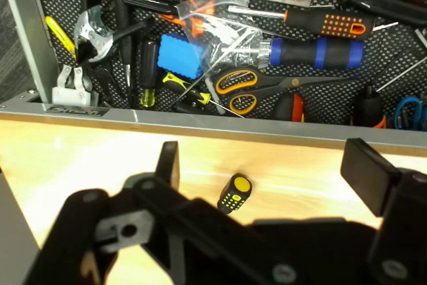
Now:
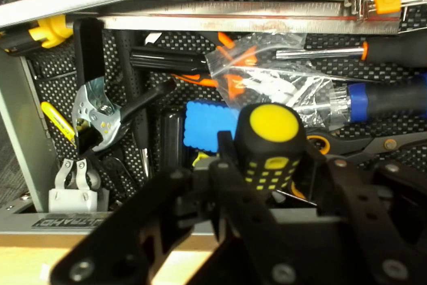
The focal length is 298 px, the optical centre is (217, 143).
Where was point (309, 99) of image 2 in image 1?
[246, 44]
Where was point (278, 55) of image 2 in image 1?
[229, 9]
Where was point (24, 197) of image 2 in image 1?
[31, 91]
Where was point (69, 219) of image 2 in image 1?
[72, 109]
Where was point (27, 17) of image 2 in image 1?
out of view
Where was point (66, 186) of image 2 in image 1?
[65, 86]
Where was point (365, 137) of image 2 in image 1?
[280, 76]
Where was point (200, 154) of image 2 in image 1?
[168, 73]
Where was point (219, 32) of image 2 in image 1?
out of view
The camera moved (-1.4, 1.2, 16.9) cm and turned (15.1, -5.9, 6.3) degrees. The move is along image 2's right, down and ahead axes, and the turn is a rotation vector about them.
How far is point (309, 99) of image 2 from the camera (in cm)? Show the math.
Match in image 1: (246, 44)
Lens distortion: small
With the camera's turn undone = (246, 44) rotated by (-15.1, 5.9, -6.3) degrees = (269, 121)
Shift in x = 269 - 309 = -40 px
Pixels from centre = 269 - 217 = 52 px
Depth = (focal length * move right - pixels from centre * move ahead) / shift = (298 * (-1.4) - 52 * 16.9) / (-40) = (-417.2 - 878.8) / (-40) = -1296 / (-40) = 32.4 cm
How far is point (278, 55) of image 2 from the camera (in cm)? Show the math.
Match in image 1: (229, 9)
Lens distortion: small
With the camera's turn undone = (229, 9) rotated by (-15.1, 5.9, -6.3) degrees = (248, 92)
Shift in y = 92 - 55 = 37 px
Pixels from centre = 92 - 143 = -51 px
Depth = (focal length * move down - pixels from centre * move ahead) / shift = (298 * 1.2 - (-51) * 16.9) / 37 = (357.6 - (-861.9)) / 37 = 1219.5 / 37 = 33.0 cm
